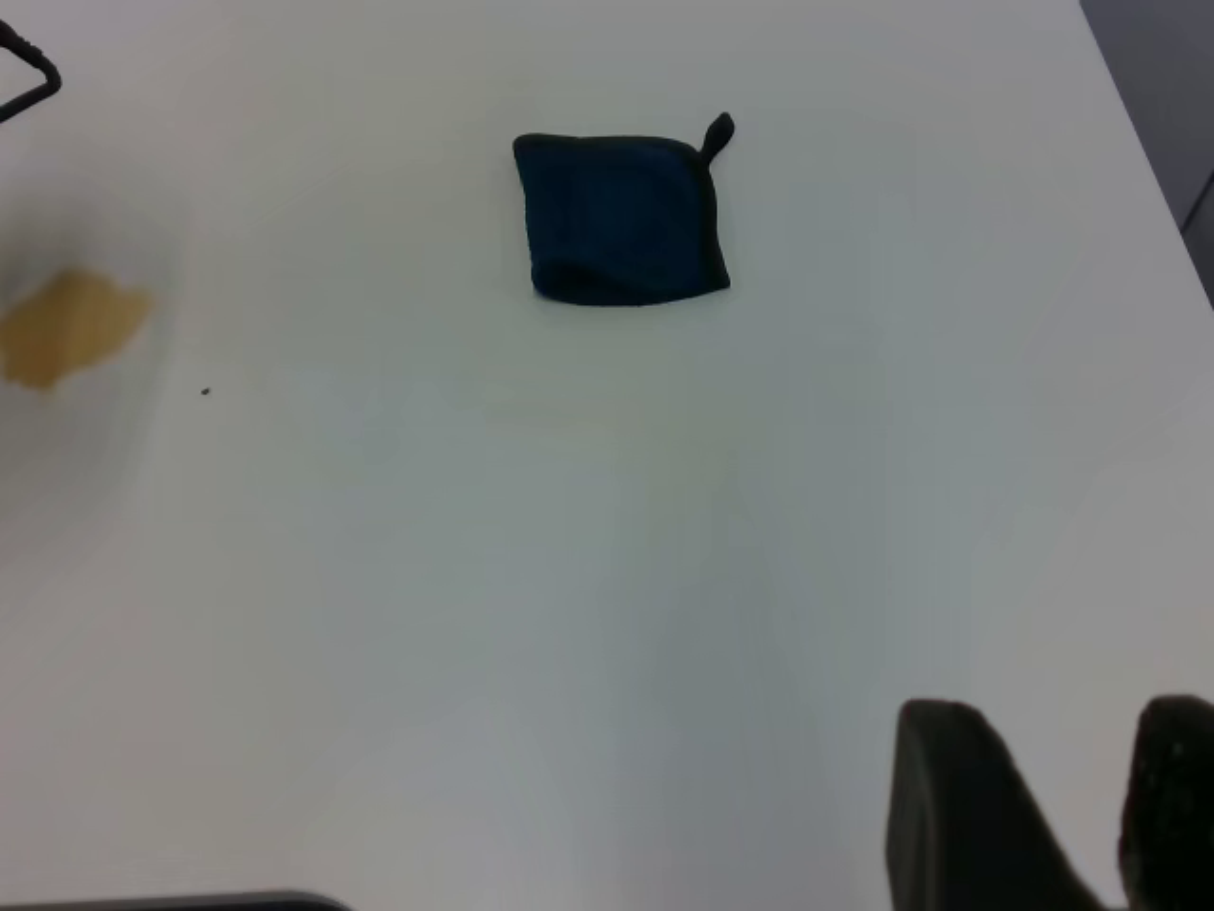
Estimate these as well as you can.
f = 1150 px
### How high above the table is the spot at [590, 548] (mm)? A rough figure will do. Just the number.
0

